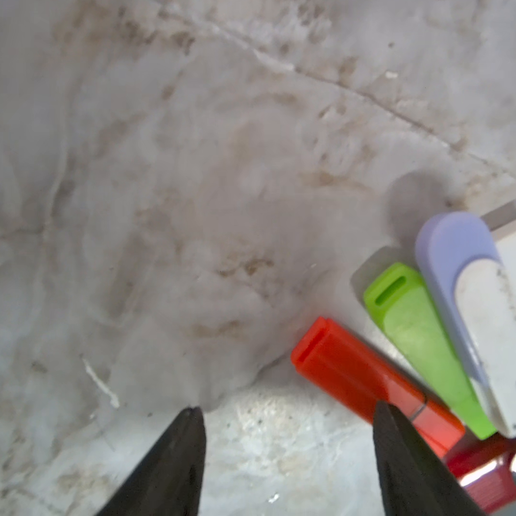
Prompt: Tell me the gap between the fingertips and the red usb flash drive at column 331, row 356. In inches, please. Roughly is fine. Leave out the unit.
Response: 1

